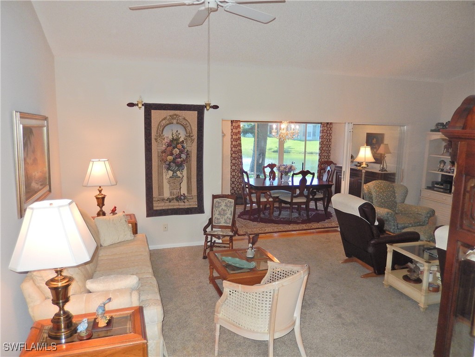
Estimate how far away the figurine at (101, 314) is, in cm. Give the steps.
Opposite edges: (106, 299), (102, 327)
True size: about 18.9 cm
Size in pixels = sqrt((106 - 102)^2 + (327 - 299)^2) = 28 px
Focal length: about 340 px
Depth = focal length * true size / size in pixels = 340 * 18.9 / 28 = 229.5 cm
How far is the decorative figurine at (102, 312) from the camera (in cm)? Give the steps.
Opposite edges: (106, 299), (102, 327)
True size: about 18.9 cm
Size in pixels = sqrt((106 - 102)^2 + (327 - 299)^2) = 28 px
Depth = focal length * true size / size in pixels = 340 * 18.9 / 28 = 229.5 cm
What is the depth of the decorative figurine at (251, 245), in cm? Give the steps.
Opposite edges: (254, 234), (252, 258)
True size: about 27.3 cm
Size in pixels = sqrt((254 - 252)^2 + (258 - 234)^2) = 24 px
Depth = focal length * true size / size in pixels = 340 * 27.3 / 24 = 386.8 cm
